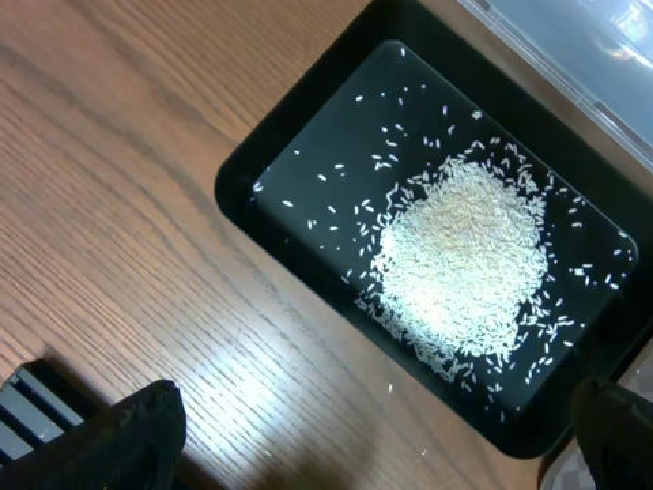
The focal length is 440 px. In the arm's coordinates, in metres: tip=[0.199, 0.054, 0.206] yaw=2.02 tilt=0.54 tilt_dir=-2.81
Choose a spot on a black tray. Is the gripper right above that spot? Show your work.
Black tray: pixel (395, 48)
Spot straight below the gripper: (354, 318)
Error right in the image ~ 0.028 m
Error up in the image ~ 0.195 m
Image right, in the arm's axes = (cos(yaw), sin(yaw)) = (cos(2.02), sin(2.02)) = (-0.434, 0.901)
Image up, in the arm's axes = (-sin(yaw), cos(yaw)) = (-0.901, -0.434)
Move = error right * image right + error up * image up = 0.028 * (-0.434, 0.901) + 0.195 * (-0.901, -0.434) = (-0.188, -0.059) m
New position = tip + move = (0.199, 0.054) + (-0.188, -0.059) = (0.011, -0.005) m
Distance to move = sqrt((-0.188)**2 + (-0.059)**2) = 0.197 m
Lined up (within 0.02 m)? 0.197 >= 0.02, so no
